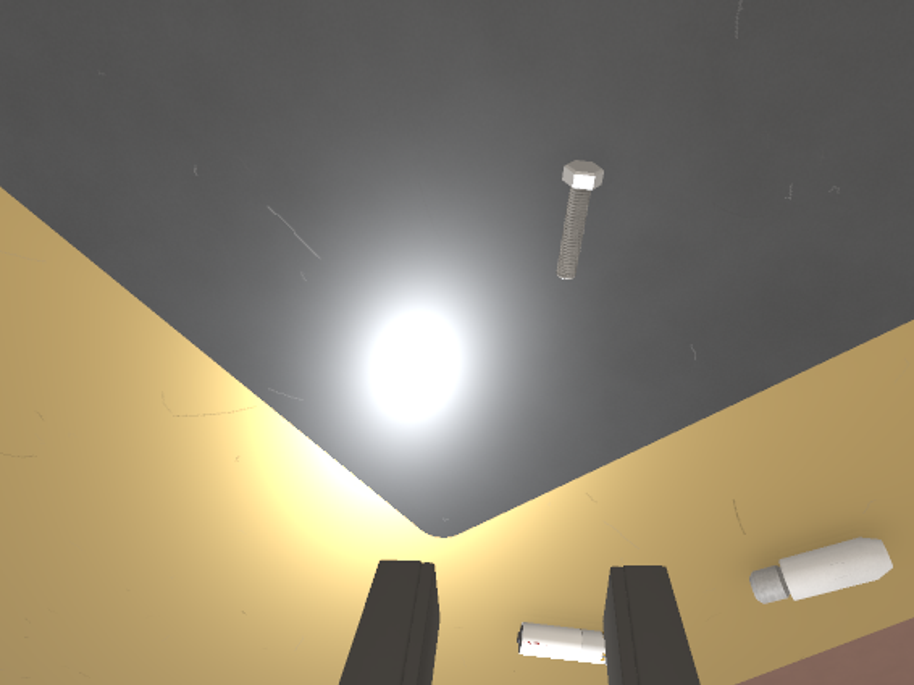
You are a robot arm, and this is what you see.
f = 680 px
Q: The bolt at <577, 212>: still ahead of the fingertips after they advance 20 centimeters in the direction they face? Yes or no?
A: no
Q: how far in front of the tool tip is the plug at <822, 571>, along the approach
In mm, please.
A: Close to 102 millimeters.
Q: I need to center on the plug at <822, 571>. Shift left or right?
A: Right, no doubt.
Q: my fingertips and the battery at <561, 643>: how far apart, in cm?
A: About 21.7 centimeters from the battery at <561, 643>.
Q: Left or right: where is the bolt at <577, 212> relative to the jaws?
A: The answer is right.
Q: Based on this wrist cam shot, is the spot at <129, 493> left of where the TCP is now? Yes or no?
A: yes
